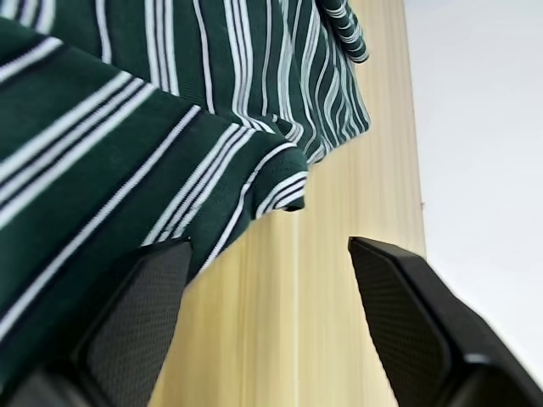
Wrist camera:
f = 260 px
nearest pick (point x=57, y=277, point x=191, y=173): Point x=57, y=277
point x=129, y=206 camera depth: 8.9 centimetres
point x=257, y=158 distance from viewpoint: 13.3 centimetres
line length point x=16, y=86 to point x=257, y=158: 9.0 centimetres
